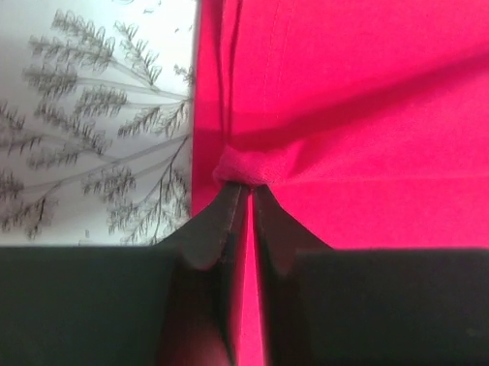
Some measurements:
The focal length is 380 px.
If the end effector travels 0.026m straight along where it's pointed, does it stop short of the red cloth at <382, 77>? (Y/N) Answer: Y
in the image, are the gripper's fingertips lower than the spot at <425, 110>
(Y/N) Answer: Y.
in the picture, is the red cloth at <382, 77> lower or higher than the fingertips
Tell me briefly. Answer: The red cloth at <382, 77> is higher in the picture.
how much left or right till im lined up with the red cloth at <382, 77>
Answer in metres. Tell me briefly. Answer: Probably 0.056m right.
